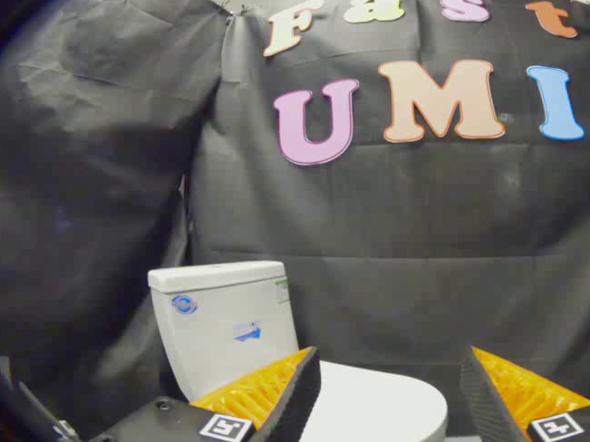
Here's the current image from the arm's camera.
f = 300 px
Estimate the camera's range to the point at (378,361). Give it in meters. 0.761 metres
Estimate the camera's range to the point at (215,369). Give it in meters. 0.542 metres
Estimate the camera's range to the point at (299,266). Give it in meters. 0.869 metres
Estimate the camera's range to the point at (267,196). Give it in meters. 0.922 metres
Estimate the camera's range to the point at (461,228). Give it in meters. 0.672 metres
